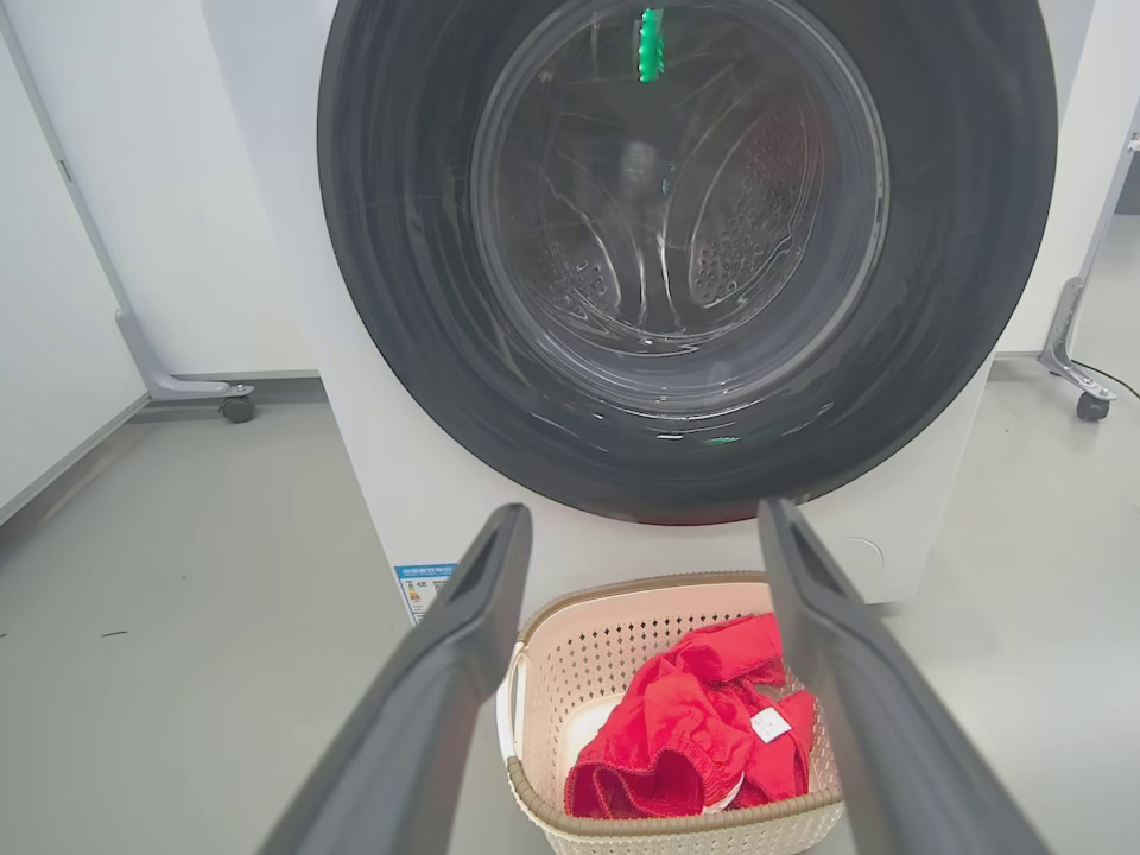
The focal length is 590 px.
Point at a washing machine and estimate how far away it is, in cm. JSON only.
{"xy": [660, 221], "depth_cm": 46.1}
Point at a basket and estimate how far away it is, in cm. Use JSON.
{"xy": [607, 627], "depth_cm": 53.4}
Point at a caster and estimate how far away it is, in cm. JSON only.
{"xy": [238, 411], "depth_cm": 108.6}
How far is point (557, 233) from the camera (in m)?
0.459
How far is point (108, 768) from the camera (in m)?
0.511
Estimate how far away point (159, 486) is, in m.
0.890
